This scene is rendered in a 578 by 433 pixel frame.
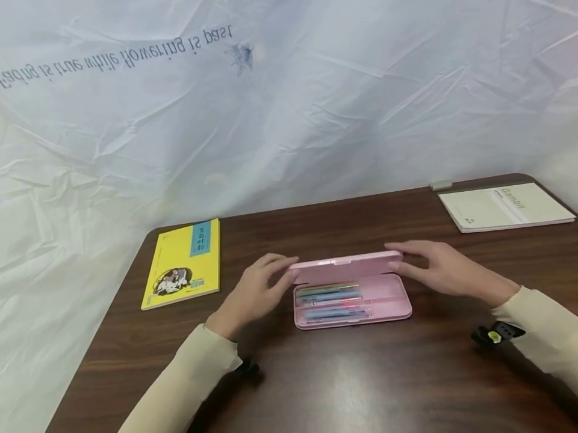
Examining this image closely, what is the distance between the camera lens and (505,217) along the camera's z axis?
1.824 ft

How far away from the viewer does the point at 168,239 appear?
0.742 m

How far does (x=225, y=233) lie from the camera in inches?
28.82

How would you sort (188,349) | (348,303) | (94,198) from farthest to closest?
1. (94,198)
2. (348,303)
3. (188,349)

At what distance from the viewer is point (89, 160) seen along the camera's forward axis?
57.9 cm

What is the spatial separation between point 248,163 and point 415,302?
468mm

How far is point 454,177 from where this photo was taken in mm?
664

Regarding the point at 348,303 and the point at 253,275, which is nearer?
the point at 253,275

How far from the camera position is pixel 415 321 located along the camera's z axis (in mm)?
457

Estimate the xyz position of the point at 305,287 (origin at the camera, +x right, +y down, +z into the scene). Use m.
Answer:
(0.032, 0.150, 0.530)

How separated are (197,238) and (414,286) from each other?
0.516 metres

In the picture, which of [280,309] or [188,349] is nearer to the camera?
[188,349]

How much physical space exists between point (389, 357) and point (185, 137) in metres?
0.562

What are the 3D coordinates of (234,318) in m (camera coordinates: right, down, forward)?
(-0.078, 0.160, 0.399)

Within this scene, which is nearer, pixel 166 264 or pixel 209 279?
pixel 209 279

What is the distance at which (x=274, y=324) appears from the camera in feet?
1.642

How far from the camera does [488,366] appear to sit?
14.91 inches

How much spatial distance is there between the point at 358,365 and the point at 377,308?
0.104 metres

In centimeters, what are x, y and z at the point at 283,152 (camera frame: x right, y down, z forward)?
(-1.2, -15.3, 60.0)

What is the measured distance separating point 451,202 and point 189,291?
616 mm

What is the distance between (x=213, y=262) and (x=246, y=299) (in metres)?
0.258

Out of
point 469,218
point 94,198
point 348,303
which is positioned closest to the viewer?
point 348,303

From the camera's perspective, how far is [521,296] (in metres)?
0.323
